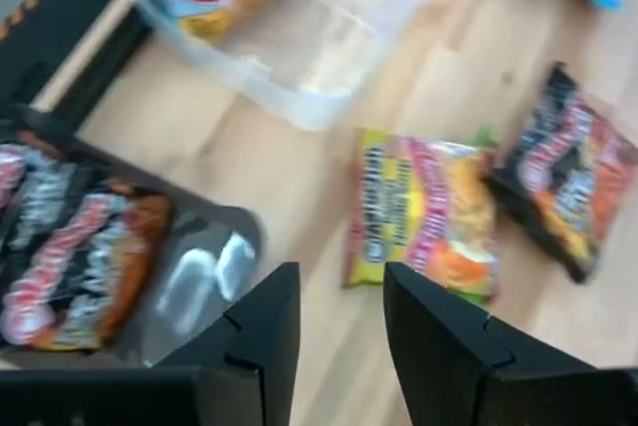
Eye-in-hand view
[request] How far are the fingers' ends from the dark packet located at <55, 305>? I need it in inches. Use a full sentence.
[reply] The gap from the gripper tips to the dark packet located at <55, 305> is around 7.9 in.
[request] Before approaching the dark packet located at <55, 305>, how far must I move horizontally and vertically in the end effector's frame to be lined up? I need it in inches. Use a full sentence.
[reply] To line the gripper up with the dark packet located at <55, 305> in its own frame, it should move 5.9 in left and 3.1 in down.
